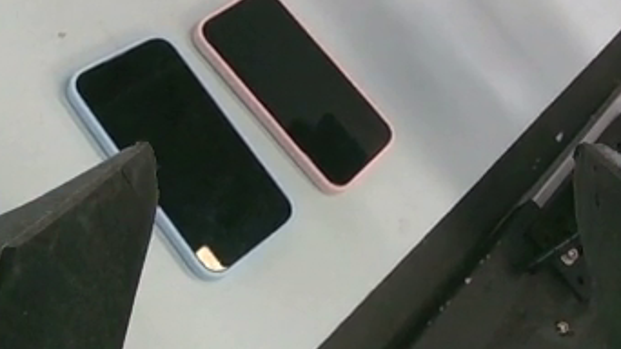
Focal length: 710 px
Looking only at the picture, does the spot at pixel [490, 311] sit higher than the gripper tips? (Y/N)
N
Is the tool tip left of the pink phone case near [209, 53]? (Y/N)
N
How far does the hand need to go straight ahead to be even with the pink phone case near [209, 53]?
about 23.7 centimetres
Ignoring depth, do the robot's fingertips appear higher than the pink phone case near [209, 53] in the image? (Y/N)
N
